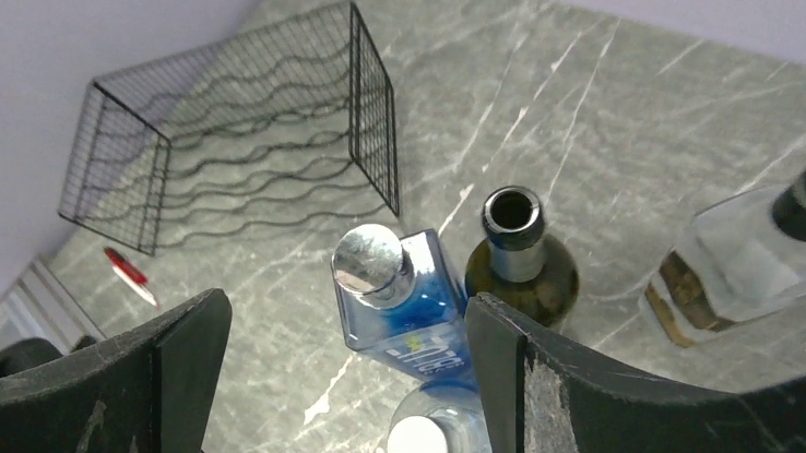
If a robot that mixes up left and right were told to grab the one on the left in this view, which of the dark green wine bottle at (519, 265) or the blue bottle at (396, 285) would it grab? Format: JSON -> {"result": "the dark green wine bottle"}
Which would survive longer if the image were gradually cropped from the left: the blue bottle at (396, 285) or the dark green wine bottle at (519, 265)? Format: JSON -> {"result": "the dark green wine bottle"}
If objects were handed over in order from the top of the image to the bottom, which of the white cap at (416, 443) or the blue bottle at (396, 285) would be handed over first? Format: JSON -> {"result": "the blue bottle"}
